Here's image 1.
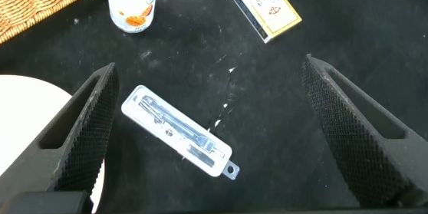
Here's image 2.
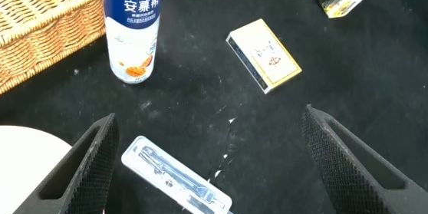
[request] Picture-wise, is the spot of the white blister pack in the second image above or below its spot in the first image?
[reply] below
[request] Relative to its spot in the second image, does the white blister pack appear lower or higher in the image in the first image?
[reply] higher
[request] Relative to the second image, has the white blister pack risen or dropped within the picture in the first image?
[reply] risen
